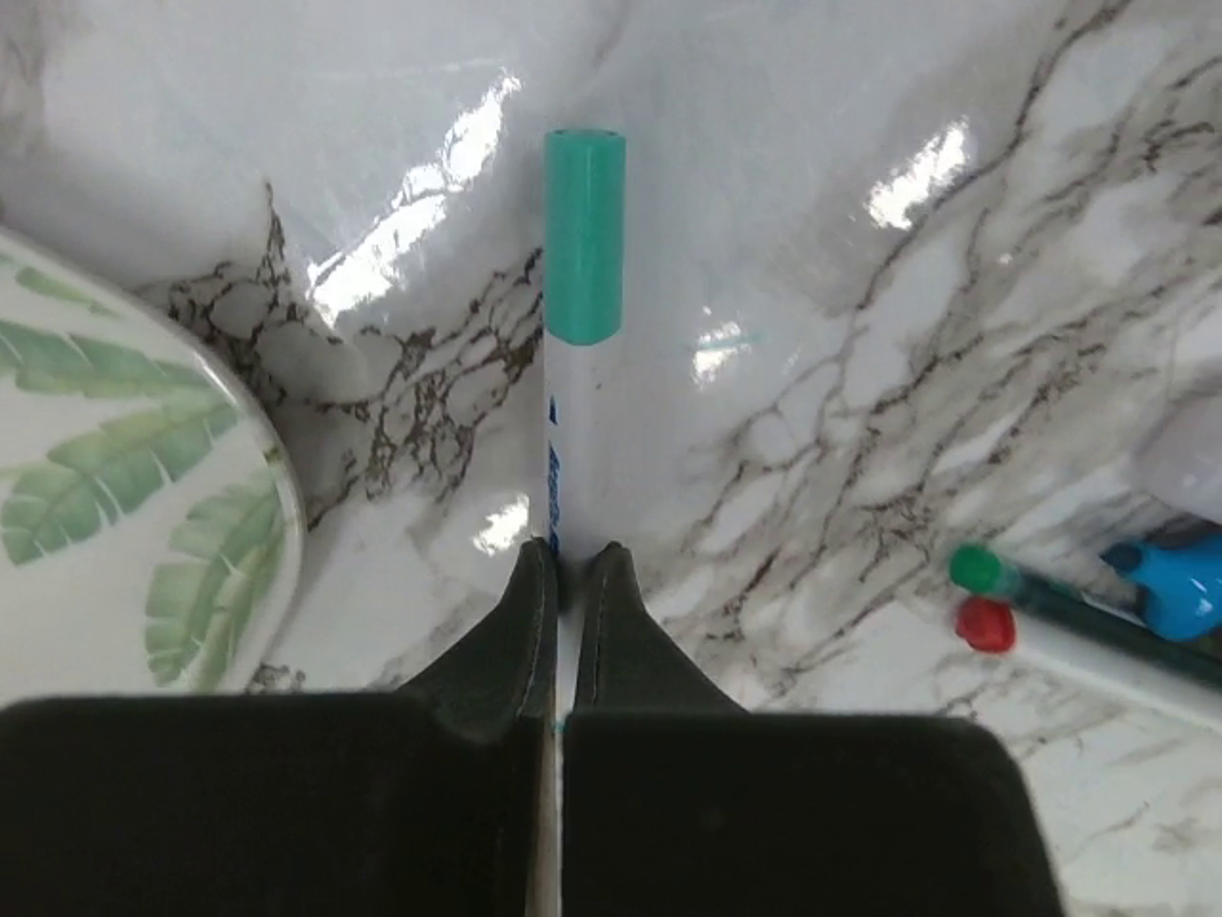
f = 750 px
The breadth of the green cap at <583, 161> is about 1 centimetre.
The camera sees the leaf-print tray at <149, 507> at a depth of 15 centimetres.
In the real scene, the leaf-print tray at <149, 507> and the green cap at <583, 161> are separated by 11 centimetres, point to point.
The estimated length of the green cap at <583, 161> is 3 centimetres.
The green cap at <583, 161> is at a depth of 10 centimetres.
